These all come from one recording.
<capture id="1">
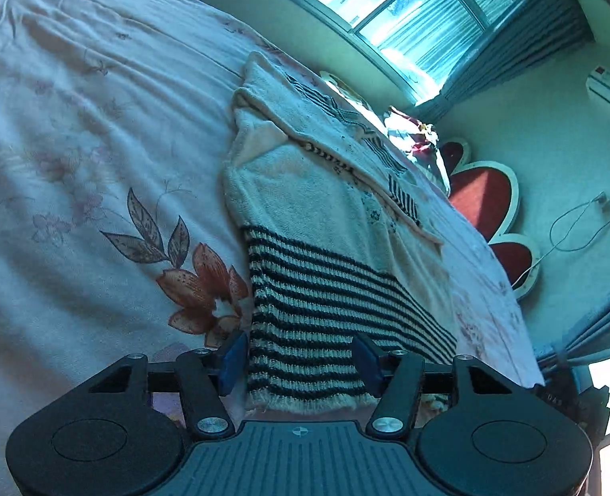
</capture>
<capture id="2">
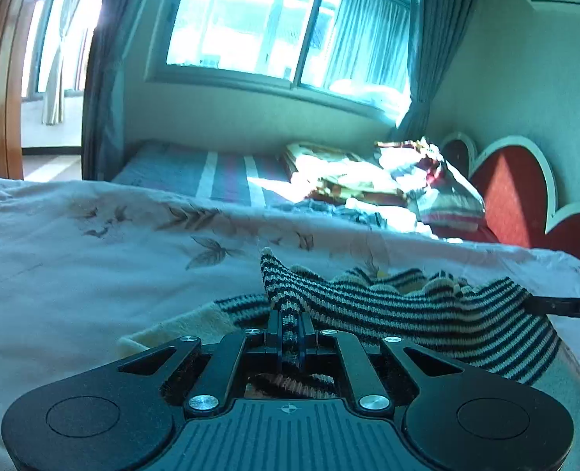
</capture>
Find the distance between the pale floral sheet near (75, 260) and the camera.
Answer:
19.4cm
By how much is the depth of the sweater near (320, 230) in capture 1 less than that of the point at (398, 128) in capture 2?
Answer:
153.0cm
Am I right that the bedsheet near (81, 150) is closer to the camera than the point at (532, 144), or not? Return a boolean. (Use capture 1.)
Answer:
true
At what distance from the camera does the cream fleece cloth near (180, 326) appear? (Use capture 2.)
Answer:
16.2cm
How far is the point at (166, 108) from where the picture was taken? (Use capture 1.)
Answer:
19.7cm
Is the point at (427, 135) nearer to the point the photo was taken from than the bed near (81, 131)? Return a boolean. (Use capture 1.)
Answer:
false
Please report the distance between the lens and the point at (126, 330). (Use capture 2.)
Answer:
15.5cm
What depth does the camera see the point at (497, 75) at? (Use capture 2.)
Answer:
136.9cm
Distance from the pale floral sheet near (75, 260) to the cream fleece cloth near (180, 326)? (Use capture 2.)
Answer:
12.3cm
